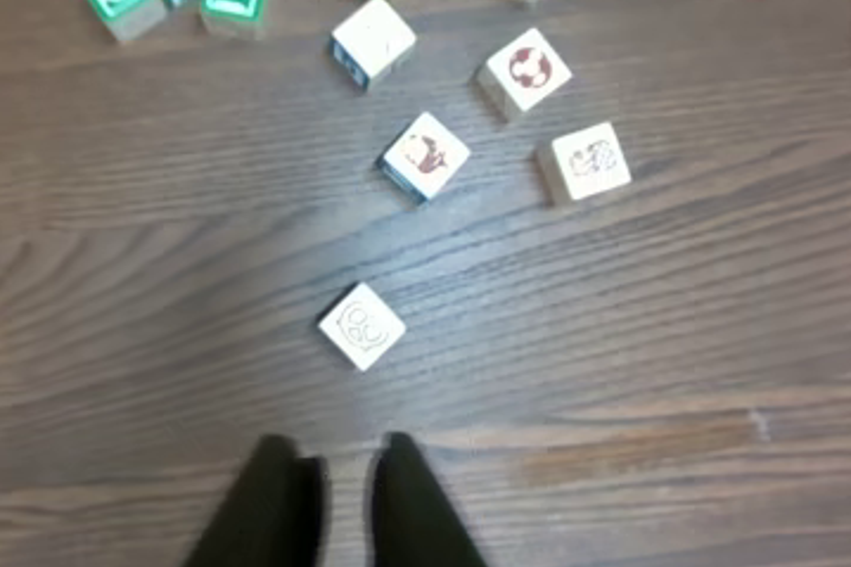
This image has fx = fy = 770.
Question: Is the small cube located at (359, 323) small enough across to fit a 1 cm opening? Yes or no?
Answer: no

Question: What depth does the camera see the small cube located at (359, 323) at (centimetres)?
Answer: 35.8 cm

